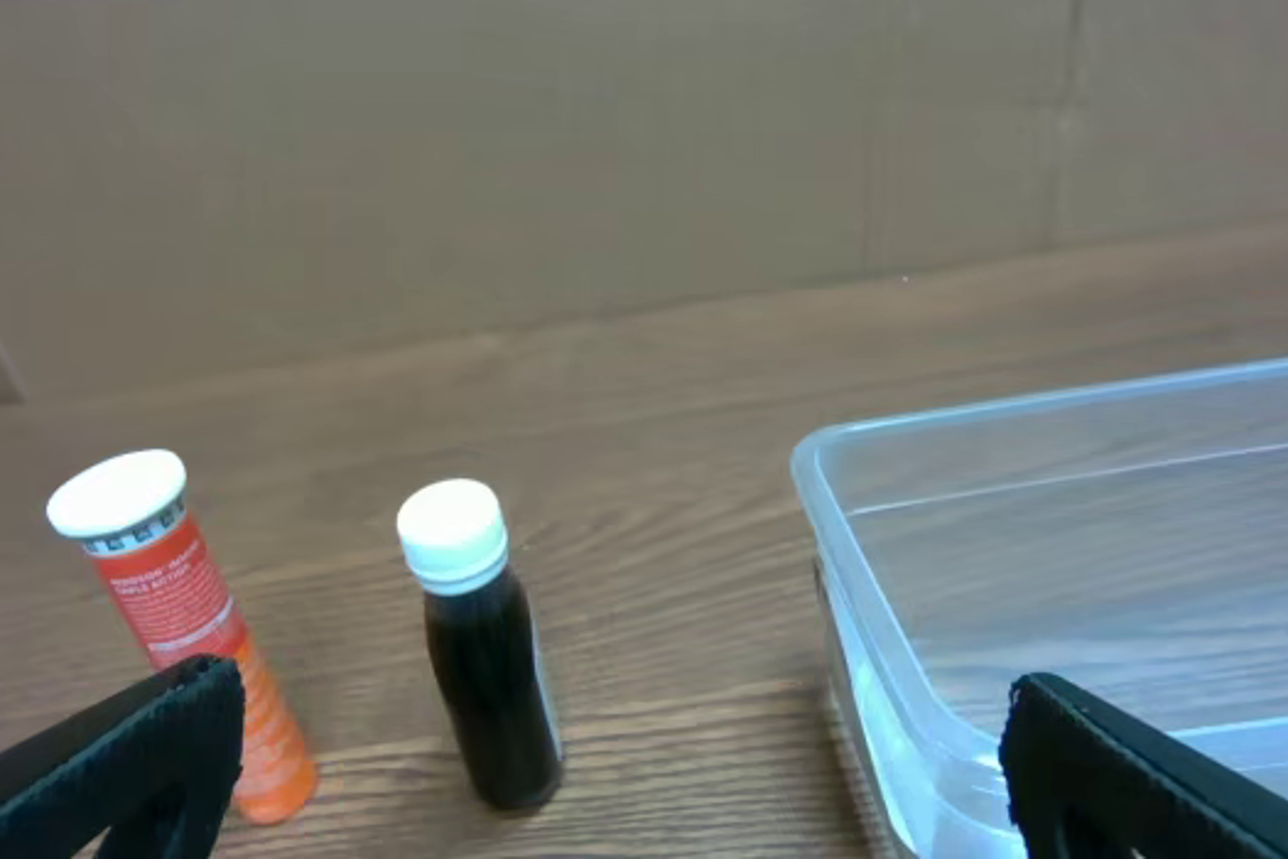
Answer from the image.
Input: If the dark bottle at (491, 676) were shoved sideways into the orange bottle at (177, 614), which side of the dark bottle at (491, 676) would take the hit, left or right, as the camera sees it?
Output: Left.
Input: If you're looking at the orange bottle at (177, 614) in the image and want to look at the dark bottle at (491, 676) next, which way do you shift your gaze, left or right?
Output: Right.
